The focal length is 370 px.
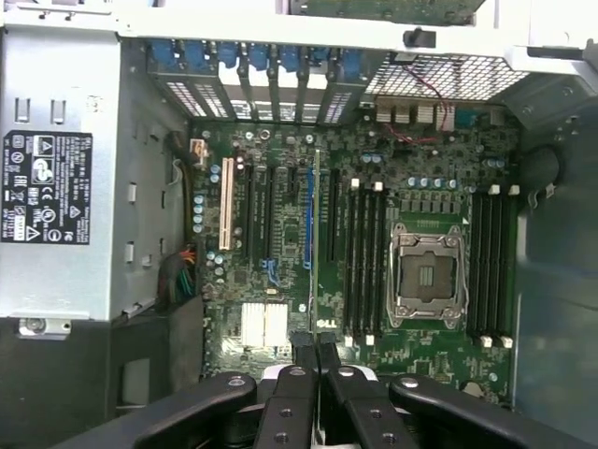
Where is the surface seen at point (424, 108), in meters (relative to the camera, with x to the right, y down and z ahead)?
(0.116, -0.111, 0.336)

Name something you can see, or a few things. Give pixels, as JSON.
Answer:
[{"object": "ram", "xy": [315, 243]}]

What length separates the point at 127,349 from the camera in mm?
221

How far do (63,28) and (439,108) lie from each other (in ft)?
0.960

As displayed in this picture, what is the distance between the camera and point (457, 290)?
1.187 ft

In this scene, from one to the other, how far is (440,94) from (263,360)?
29.5cm

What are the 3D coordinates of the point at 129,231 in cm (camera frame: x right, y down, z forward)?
(-10.9, 0.2, 23.6)

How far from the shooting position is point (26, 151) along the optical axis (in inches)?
8.19

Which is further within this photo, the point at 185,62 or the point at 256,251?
the point at 256,251

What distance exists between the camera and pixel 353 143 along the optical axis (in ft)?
1.189

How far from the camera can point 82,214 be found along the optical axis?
21.0 centimetres

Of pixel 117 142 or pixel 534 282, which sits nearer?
pixel 117 142

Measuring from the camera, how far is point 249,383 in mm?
99

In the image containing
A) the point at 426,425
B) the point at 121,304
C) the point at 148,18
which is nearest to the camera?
the point at 426,425

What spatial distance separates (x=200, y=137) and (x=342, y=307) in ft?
0.711

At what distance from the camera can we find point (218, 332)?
14.11 inches

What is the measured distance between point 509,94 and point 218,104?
9.70 inches

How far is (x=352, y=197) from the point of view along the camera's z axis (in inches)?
14.10
